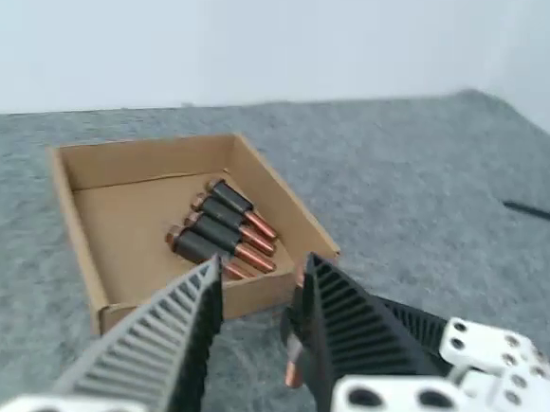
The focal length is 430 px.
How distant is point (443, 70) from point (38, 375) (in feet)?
2.516

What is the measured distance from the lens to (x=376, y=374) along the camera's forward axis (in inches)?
3.09

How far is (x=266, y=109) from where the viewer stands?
61.1 centimetres

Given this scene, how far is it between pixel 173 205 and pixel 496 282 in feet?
1.055

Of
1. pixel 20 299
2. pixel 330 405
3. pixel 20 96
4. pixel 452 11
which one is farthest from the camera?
pixel 452 11

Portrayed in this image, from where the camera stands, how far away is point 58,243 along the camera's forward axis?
0.342 meters

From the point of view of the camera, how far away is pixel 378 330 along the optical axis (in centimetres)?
9.0

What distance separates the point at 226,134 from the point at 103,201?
139 mm

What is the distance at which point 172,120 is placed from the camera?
21.15 inches

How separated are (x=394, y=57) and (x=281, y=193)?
43.1cm

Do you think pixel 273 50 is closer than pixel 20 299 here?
No

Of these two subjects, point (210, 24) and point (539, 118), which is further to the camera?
point (539, 118)

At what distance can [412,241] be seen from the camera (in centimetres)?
44.1

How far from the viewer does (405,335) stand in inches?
3.47

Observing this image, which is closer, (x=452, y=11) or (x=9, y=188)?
(x=9, y=188)

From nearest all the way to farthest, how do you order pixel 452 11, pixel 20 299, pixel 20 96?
1. pixel 20 299
2. pixel 20 96
3. pixel 452 11

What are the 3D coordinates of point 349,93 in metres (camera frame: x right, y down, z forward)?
(0.124, -0.188, 0.712)

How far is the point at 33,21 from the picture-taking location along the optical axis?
46.2cm

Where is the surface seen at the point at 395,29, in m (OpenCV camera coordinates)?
(0.190, -0.277, 0.672)

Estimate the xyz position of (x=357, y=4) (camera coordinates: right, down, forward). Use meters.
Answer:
(0.117, -0.289, 0.612)

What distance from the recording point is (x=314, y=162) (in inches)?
20.79

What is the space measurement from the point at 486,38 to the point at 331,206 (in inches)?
21.02

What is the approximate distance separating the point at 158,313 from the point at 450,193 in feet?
1.613
